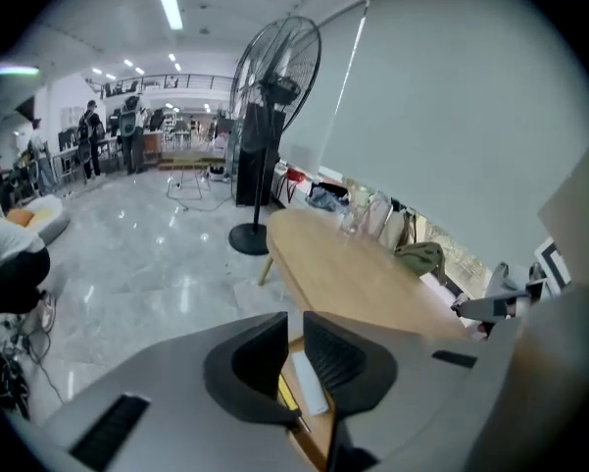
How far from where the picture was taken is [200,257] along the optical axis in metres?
0.91

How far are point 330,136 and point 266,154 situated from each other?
2.261ft

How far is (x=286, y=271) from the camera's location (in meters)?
0.43

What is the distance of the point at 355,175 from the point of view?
1.02 meters

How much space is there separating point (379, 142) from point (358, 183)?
0.32 m

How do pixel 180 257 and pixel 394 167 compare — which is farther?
pixel 180 257

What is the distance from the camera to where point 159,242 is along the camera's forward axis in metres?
0.90

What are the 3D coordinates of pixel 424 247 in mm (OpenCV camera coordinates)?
(541, 45, 497)

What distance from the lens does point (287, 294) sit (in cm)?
83.8

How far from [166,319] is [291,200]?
4.481 ft

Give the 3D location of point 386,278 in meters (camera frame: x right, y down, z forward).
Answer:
(0.318, 0.144, 0.451)

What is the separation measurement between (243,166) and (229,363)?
1.64 meters

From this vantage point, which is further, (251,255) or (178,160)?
(178,160)

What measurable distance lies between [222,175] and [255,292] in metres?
2.27

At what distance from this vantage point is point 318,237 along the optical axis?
564 millimetres

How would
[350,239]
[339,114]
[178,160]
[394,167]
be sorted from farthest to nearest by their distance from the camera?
[178,160] > [339,114] > [394,167] > [350,239]

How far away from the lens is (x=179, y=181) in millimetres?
1974

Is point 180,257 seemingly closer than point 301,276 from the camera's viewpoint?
No

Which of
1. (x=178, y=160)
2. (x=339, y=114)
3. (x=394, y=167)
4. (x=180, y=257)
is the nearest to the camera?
(x=394, y=167)

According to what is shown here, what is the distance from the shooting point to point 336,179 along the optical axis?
48.28 inches

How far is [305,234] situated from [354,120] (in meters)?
1.05

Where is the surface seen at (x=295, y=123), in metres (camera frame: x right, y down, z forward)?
(0.014, -1.468, 1.662)

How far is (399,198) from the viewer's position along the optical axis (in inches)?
30.72
